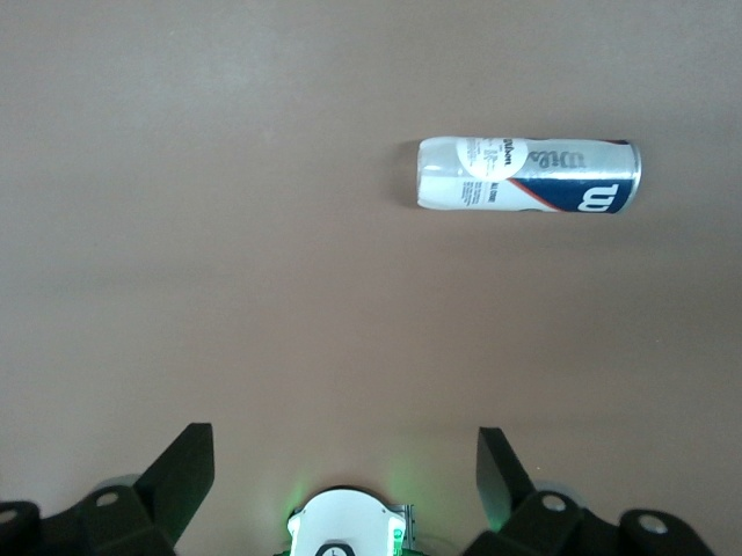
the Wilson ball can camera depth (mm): 436
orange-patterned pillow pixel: Orange-patterned pillow not found
